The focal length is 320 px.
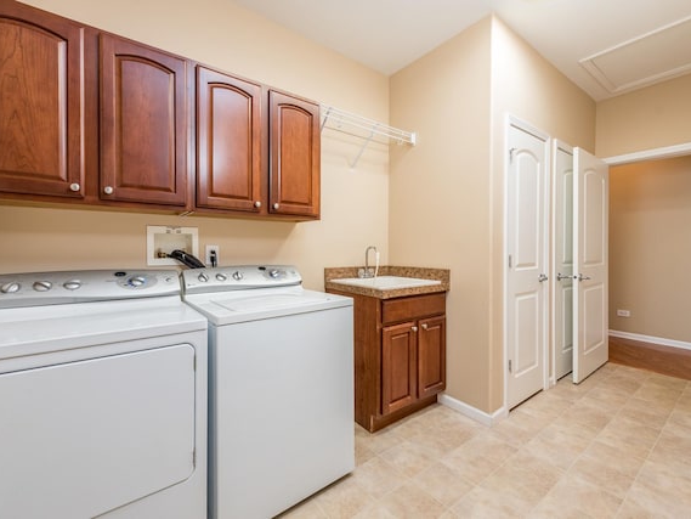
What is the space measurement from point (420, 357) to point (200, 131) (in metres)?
1.89

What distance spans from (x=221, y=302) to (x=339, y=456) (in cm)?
96

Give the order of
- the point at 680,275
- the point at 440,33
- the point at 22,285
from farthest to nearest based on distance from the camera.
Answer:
the point at 680,275, the point at 440,33, the point at 22,285

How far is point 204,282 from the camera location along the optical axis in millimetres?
1719

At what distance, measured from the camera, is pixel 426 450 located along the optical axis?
73.8 inches

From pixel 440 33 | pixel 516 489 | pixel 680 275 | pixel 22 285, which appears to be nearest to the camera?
pixel 22 285

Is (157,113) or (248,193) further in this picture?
(248,193)

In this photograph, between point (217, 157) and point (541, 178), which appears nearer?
point (217, 157)

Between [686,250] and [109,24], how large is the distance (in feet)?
18.1

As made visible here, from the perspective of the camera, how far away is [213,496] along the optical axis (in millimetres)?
1255

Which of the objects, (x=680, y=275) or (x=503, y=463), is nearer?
(x=503, y=463)

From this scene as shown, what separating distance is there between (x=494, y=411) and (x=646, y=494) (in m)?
0.76

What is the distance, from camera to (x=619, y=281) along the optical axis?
4148 millimetres

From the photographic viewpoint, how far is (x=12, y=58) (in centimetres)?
116

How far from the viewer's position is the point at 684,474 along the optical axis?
1643mm

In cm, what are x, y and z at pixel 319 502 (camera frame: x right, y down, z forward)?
(-12, 113, 149)

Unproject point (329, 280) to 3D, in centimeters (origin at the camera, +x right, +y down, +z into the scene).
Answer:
(-12, 16, 243)

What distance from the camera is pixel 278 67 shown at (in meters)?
2.19

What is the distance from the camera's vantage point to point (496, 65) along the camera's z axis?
213 cm

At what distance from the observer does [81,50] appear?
4.22ft

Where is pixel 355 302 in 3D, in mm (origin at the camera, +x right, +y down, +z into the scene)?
(63, 285, 2161)

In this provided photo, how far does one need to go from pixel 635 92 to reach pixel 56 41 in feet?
14.7

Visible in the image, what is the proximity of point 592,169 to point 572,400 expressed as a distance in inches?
78.8
